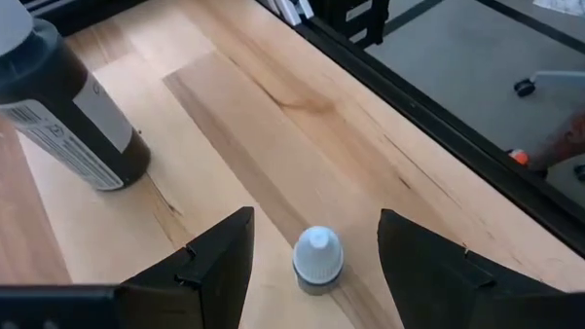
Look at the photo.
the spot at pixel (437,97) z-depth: 1225 millimetres.
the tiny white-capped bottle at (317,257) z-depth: 104 millimetres.
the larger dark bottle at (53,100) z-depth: 114 millimetres.
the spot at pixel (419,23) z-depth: 1460 millimetres.
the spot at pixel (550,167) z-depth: 1045 millimetres.
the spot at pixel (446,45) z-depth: 1376 millimetres.
